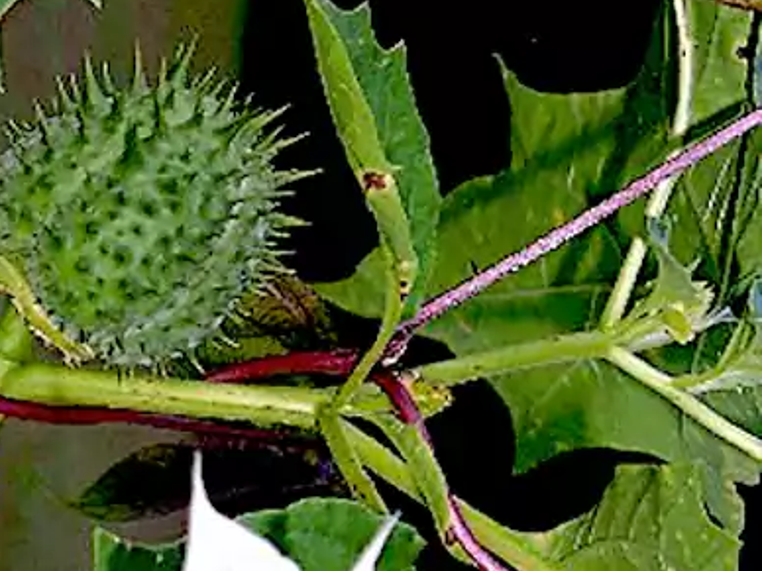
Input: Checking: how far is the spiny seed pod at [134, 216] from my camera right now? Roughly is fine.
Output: roughly 34 cm
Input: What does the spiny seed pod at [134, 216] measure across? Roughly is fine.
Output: roughly 4 cm
